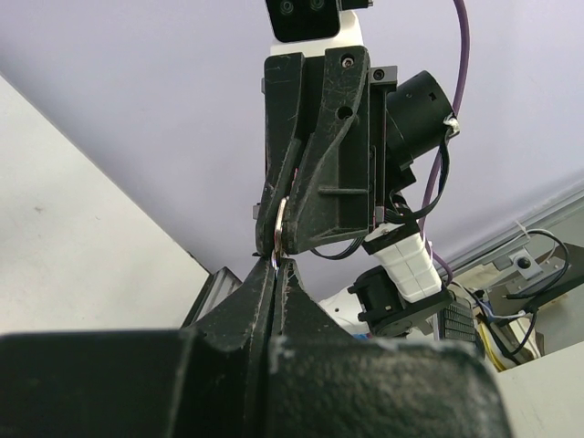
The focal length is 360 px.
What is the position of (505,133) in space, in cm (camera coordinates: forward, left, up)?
(67.0, -40.5, 16.9)

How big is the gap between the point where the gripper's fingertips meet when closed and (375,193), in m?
0.093

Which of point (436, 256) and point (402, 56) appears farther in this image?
point (402, 56)

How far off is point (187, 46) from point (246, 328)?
0.719 m

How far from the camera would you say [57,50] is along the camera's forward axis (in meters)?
0.701

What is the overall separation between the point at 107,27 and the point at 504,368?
276.5 centimetres

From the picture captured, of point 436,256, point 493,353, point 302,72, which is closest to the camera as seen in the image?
point 302,72

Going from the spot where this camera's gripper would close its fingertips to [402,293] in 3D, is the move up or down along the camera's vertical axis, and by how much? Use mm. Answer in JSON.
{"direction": "down", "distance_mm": 78}

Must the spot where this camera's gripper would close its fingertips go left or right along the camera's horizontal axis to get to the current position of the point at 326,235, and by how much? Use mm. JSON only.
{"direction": "right", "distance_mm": 23}

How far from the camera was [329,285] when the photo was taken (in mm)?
883

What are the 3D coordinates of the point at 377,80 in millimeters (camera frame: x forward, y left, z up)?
(203, -49, 81)

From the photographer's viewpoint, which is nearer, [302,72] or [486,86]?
[302,72]

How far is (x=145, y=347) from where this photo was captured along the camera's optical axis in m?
0.033

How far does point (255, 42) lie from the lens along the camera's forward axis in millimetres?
658

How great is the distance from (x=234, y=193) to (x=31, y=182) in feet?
1.214

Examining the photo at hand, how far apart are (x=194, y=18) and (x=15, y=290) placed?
536 millimetres

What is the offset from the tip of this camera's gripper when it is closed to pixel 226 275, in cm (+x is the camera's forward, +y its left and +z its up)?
(72.7, 14.9, -10.9)

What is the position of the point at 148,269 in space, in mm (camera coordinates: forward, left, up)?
(701, 278, -91)

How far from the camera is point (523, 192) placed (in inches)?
28.07

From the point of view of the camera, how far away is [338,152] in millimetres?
196

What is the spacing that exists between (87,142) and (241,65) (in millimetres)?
383

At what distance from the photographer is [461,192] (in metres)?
0.729

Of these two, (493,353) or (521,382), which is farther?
(493,353)

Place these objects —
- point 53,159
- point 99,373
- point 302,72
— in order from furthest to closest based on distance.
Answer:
point 53,159 → point 302,72 → point 99,373

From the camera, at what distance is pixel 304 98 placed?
0.191m

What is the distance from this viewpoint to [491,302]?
707 millimetres

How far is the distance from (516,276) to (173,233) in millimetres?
760
